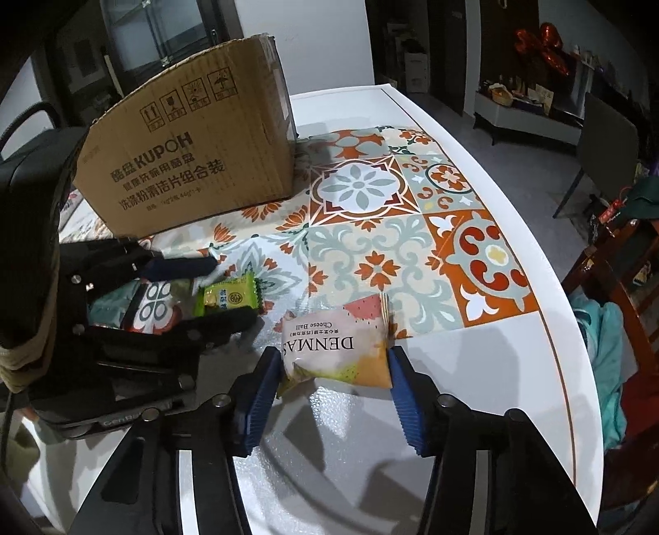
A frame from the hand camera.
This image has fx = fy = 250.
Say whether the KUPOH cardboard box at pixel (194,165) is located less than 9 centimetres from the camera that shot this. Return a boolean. False
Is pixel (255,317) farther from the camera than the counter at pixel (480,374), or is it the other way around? Pixel (255,317).
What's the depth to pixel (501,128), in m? That's 1.515 metres.
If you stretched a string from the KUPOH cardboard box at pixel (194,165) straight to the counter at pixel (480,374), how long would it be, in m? I'd say 0.256 metres.
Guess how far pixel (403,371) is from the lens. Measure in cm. Looks like 9.6 centimetres.
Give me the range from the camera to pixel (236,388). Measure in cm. Estimated at 8.5 centimetres.
